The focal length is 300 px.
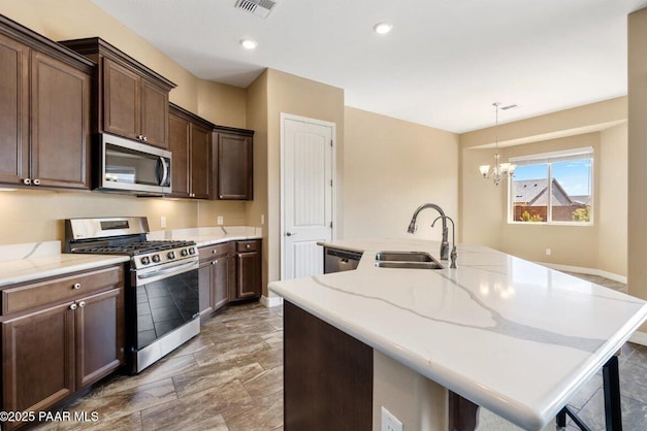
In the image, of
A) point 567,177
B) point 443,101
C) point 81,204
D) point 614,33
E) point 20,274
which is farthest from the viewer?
point 567,177

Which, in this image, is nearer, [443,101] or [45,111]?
[45,111]

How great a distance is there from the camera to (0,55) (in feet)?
5.63

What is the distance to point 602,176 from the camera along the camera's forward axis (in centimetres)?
521

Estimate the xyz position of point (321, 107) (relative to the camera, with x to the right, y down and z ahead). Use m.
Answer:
(-0.03, -1.48, 4.10)

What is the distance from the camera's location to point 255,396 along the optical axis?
197 cm

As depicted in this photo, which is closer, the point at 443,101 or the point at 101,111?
the point at 101,111

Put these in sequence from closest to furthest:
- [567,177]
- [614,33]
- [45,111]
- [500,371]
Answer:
[500,371]
[45,111]
[614,33]
[567,177]

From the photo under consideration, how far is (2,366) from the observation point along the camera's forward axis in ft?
4.94

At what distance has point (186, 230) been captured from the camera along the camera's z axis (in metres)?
3.68

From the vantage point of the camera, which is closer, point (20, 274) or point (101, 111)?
point (20, 274)

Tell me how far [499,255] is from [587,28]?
266 cm

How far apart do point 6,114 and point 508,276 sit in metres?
2.86

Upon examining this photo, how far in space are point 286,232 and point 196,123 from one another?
167 cm

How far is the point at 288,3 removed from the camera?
255 cm

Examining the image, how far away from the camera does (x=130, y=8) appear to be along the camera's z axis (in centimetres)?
264

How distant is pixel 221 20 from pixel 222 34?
231 millimetres

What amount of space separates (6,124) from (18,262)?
2.83 feet

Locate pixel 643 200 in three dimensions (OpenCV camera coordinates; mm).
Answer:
(2828, -133, 2613)

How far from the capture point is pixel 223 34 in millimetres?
3016

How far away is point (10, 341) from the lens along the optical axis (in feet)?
5.03

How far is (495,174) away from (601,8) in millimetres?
3147

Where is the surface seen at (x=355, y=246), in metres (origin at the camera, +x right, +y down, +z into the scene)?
(0.27, 0.26, 2.49)
